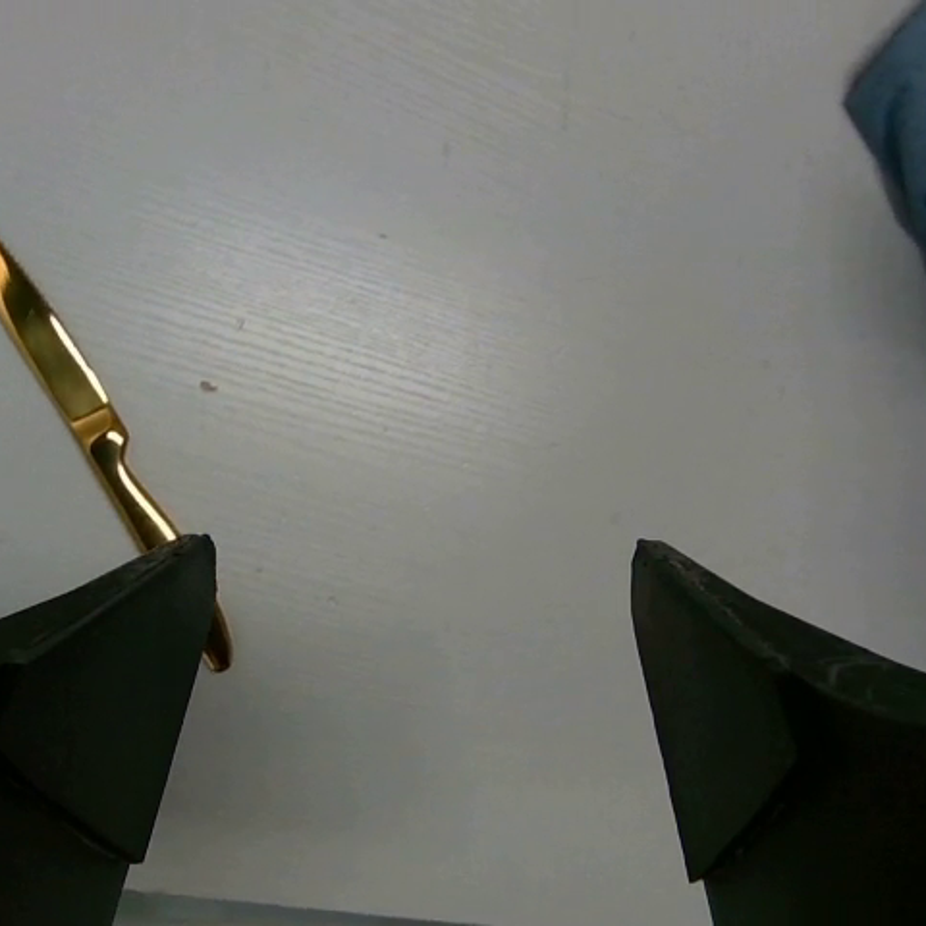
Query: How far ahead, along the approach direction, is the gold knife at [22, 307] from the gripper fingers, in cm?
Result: Approximately 15.1 cm.
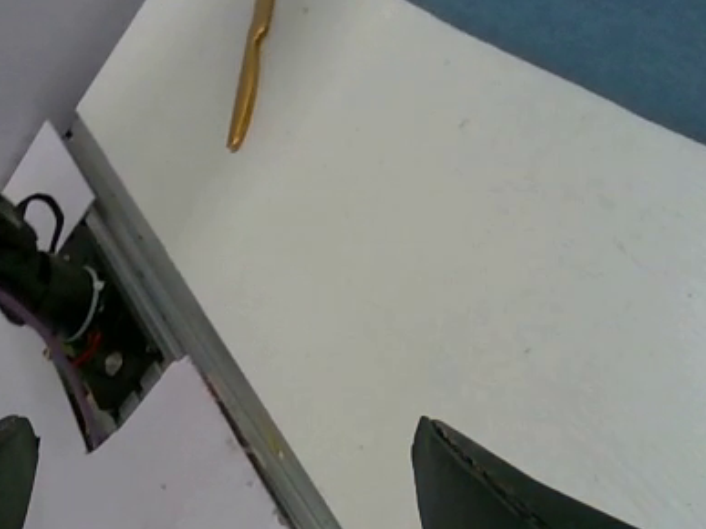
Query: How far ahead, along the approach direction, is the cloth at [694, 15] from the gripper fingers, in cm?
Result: Approximately 24.7 cm.
